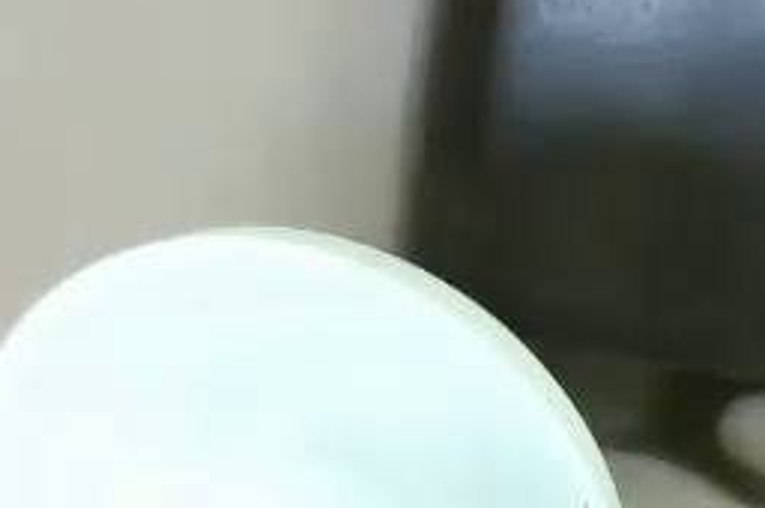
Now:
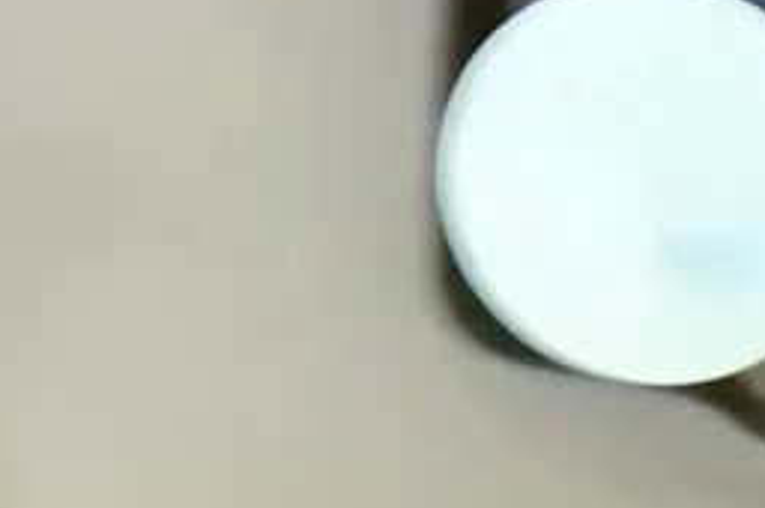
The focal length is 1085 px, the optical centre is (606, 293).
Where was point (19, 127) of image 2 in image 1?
out of view
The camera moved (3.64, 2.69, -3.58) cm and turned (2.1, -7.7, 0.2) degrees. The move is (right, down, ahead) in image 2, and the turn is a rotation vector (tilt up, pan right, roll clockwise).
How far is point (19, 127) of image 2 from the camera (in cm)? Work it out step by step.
Same point in image 1: out of view, so can't triangulate
Depth ≈ 39.3 cm
